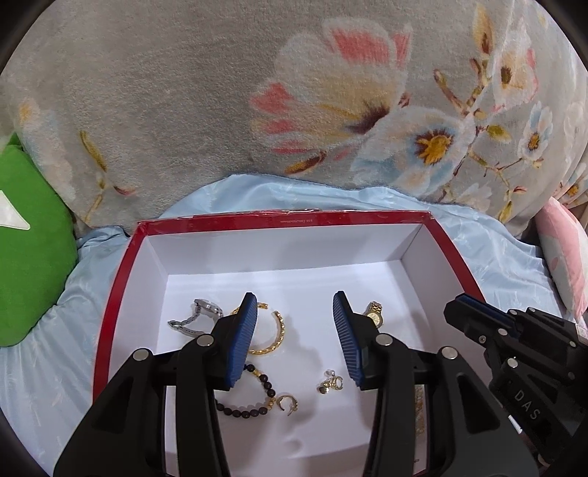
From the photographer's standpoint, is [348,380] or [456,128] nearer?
[348,380]

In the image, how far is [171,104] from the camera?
0.608 ft

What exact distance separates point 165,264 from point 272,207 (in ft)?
0.503

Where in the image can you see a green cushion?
(26, 239)

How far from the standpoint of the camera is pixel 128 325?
147mm

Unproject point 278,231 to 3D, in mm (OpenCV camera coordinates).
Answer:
(-15, -7, 223)

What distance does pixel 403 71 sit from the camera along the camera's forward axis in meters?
0.182

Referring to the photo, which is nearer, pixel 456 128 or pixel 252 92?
pixel 252 92

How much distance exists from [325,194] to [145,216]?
27.4 centimetres

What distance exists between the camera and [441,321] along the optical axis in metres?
0.209

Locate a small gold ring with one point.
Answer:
(334,382)

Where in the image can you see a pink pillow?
[562, 257]

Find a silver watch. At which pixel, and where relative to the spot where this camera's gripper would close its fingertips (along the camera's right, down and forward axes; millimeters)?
(200,317), offset (-97, 48, 81)

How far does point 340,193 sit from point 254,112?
0.172m

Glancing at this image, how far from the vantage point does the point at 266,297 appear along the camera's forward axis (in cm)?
24.4

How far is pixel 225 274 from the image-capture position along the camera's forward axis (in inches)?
10.19

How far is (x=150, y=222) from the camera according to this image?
0.634 ft

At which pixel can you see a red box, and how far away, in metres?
(121,293), 0.147 metres

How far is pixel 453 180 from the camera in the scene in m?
0.345

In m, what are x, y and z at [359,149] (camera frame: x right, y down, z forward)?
(0.087, -0.118, 0.276)

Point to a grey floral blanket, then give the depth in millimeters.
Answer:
[294,109], 220 millimeters

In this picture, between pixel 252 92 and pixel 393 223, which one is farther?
pixel 393 223

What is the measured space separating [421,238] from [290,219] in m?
0.167
